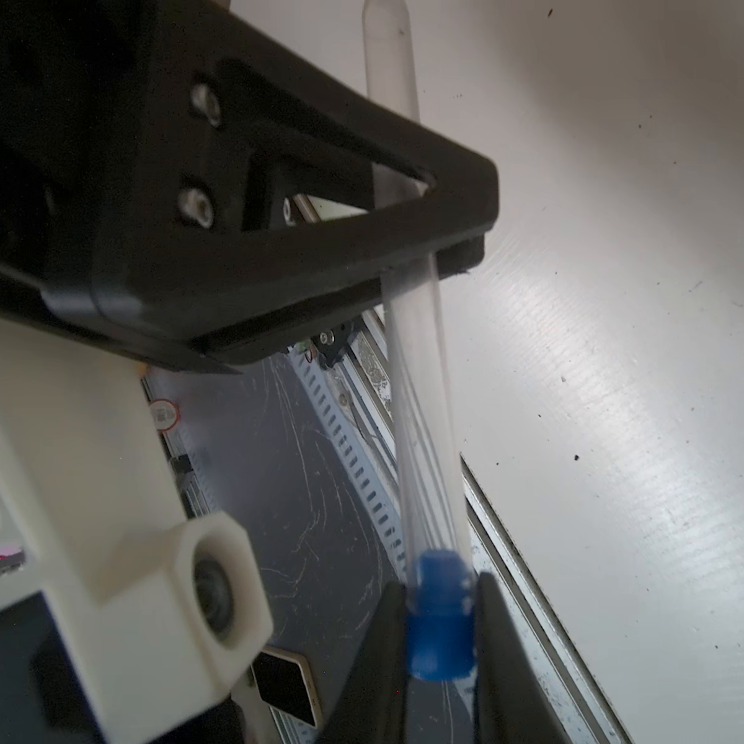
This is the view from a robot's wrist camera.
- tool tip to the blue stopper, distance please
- about 1.5 centimeters
